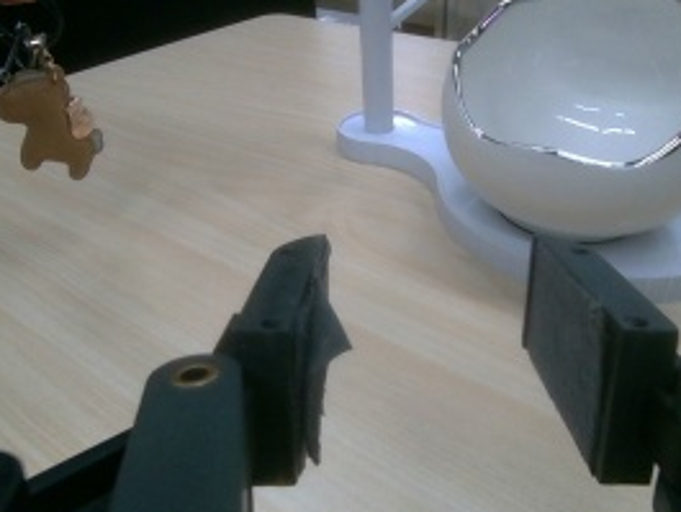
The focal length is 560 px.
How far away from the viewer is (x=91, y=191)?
0.35 metres

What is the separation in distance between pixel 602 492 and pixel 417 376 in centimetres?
7.4

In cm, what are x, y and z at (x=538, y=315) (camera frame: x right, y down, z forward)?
(3.6, 1.1, 9.9)

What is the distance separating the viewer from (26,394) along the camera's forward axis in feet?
0.73

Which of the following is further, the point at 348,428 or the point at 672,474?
the point at 348,428

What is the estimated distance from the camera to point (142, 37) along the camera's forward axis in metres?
0.87

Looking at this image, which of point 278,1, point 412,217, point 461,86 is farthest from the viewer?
point 278,1

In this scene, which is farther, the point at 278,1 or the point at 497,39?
the point at 278,1

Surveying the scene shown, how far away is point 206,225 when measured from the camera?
0.31 meters

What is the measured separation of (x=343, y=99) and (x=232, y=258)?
0.720 feet

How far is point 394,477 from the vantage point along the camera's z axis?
0.18 m

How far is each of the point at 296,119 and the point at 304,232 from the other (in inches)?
6.12

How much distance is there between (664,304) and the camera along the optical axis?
0.24m

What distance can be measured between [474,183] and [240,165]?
0.569ft

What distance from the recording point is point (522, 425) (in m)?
0.20

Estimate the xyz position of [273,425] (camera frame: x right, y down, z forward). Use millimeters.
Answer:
(-9, 23, 76)

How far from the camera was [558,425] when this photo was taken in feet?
0.64

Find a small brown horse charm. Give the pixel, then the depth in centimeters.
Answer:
(52, 127), 25.3 centimeters
